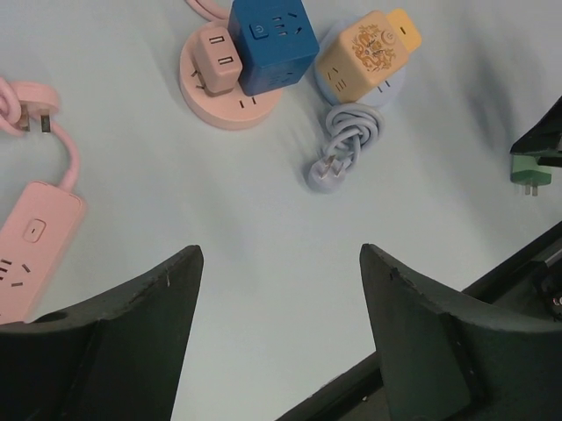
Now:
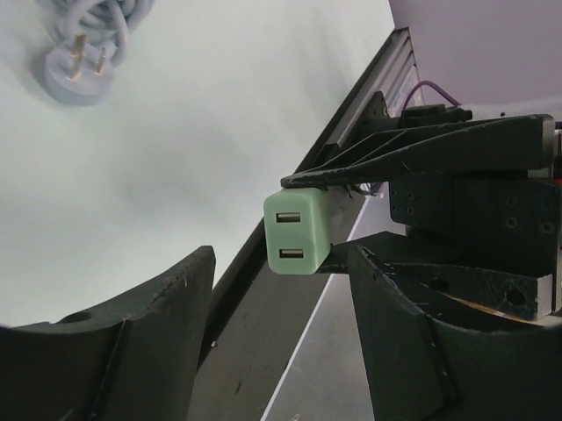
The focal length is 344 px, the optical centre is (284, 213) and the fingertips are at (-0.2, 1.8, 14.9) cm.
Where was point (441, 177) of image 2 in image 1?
out of view
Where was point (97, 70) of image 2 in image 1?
[336, 174]
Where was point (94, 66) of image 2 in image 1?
[335, 171]
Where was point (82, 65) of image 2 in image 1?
[329, 170]
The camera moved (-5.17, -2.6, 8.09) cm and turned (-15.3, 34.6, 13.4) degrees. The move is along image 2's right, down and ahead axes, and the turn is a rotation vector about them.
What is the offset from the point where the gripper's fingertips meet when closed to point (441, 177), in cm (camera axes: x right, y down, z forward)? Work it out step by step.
Match in image 1: out of view, so can't triangulate
Estimated depth ~ 20.5 cm
Right of the camera = (x - centre x) * depth / focal length = (441 - 284) * 20.5 / 344 = 9.4 cm
Down from the camera = (y - centre y) * depth / focal length = (177 - 213) * 20.5 / 344 = -2.1 cm
From the fingertips = (right, down, depth) - fingertips = (9.4, -2.1, 20.5) - (-0.2, 1.8, 14.9) = (9.6, -3.9, 5.6) cm
Between the fingers? no
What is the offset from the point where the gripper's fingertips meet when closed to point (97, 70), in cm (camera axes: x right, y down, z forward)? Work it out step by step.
Match in image 1: (336, 174)
Lens distortion: small, but the shift is too small to rely on once the turn is undone
Estimated depth ~ 21.3 cm
Right of the camera = (x - centre x) * depth / focal length = (97 - 284) * 21.3 / 344 = -11.6 cm
Down from the camera = (y - centre y) * depth / focal length = (70 - 213) * 21.3 / 344 = -8.9 cm
From the fingertips = (right, down, depth) - fingertips = (-11.6, -8.9, 21.3) - (-0.2, 1.8, 14.9) = (-11.4, -10.7, 6.4) cm
Between the fingers? no
